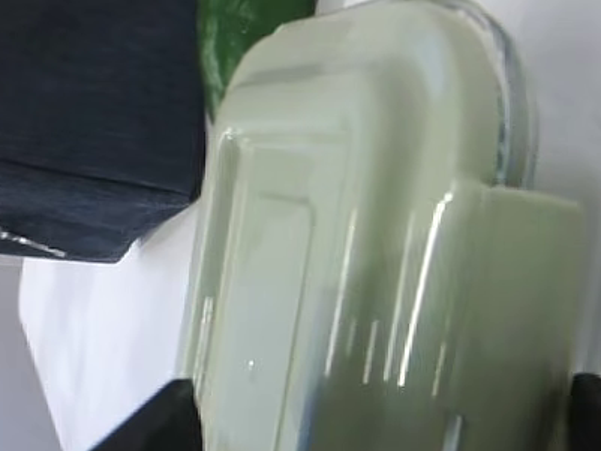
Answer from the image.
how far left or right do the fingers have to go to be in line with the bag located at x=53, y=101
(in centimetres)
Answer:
From here, 13.9 cm left.
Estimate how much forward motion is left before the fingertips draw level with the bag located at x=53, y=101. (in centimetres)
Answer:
Approximately 23.5 cm.
